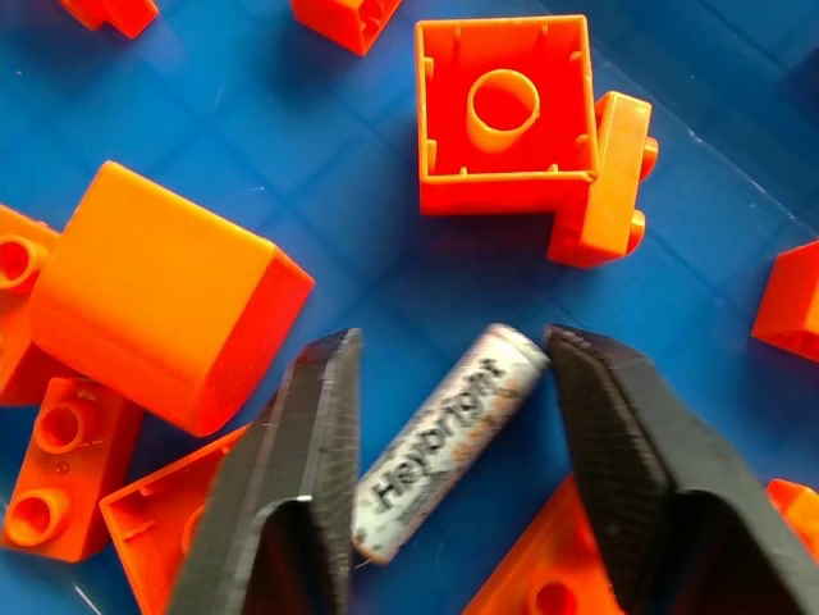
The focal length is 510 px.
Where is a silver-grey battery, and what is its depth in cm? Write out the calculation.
Location: (442, 456)
Endpoints: (411, 418), (469, 467)
Apparent size = sqrt((469 - 411)^2 + (467 - 418)^2) = 76 px
Real size ≈ 1.4 cm
Distance from the camera = focal length * real size / apparent size = 510 * 1.4 / 76 = 9.4 cm
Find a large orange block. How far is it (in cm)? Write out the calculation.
Location: (155, 296)
Endpoints: (59, 242), (271, 361)
Apparent size = sqrt((271 - 59)^2 + (361 - 242)^2) = 243 px
Real size ≈ 4.4 cm
Distance from the camera = focal length * real size / apparent size = 510 * 4.4 / 243 = 9.2 cm
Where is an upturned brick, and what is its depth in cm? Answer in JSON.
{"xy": [507, 109], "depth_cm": 10.2}
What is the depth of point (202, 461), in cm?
10.0
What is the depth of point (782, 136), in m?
0.117
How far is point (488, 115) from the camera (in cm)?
10.4
